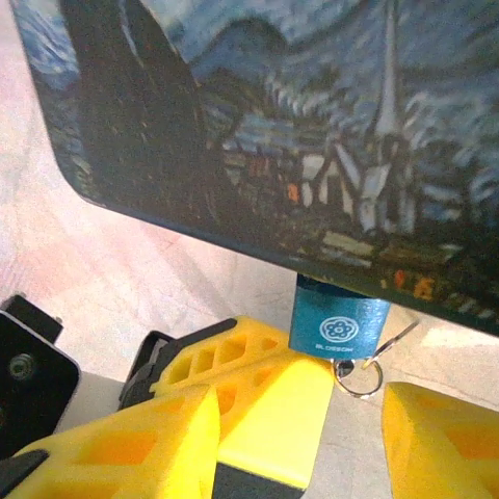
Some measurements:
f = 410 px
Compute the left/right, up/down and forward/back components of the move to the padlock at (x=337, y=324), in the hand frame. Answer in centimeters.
Travel 1.0cm to the right, 1.0cm up and 1.6cm forward.
